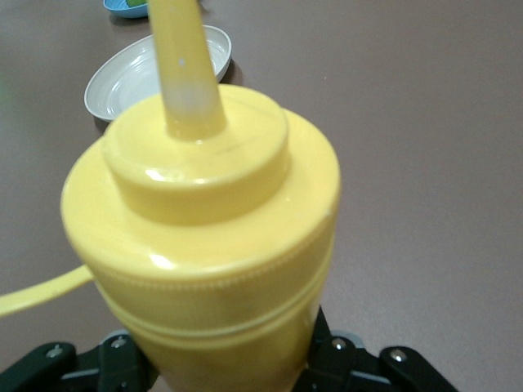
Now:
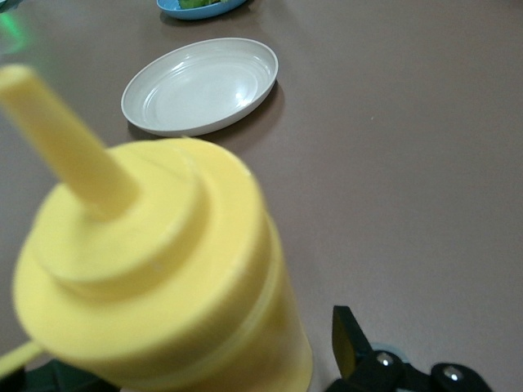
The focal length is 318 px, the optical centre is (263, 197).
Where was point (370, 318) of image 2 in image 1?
[345, 243]
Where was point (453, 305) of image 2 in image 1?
[414, 218]
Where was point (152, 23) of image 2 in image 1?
[103, 25]
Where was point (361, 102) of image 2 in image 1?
[313, 65]
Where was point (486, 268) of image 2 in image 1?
[438, 183]
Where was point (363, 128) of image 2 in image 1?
[317, 87]
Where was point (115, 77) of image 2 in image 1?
[74, 80]
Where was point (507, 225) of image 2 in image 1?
[452, 146]
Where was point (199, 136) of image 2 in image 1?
hidden
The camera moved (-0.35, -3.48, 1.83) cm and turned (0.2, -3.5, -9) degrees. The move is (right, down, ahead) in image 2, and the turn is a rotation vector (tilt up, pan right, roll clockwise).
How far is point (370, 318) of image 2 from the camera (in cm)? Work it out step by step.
In image 1: (345, 243)
Lens distortion: small
With the camera's turn undone = (345, 243) rotated by (-0.2, 3.5, 9) degrees = (358, 259)
Disparity in y = 259 - 318 = -59 px
Pixels from centre = 259 - 197 = 62 px
Depth = (focal length × move down - pixels from centre × move ahead) / disparity = (318 × (-3.48) - 62 × 1.83) / (-59) = (-1106.64 - 113.46) / (-59) = -1220.1 / (-59) = 20.7 cm
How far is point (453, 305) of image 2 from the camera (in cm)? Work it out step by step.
In image 1: (414, 218)
Lens distortion: small
With the camera's turn undone = (414, 218) rotated by (-0.2, 3.5, 9) degrees = (433, 245)
Disparity in y = 245 - 305 = -60 px
Pixels from centre = 245 - 197 = 48 px
Depth = (focal length × move down - pixels from centre × move ahead) / disparity = (318 × (-3.48) - 48 × 1.83) / (-60) = (-1106.64 - 87.84) / (-60) = -1194.48 / (-60) = 19.9 cm
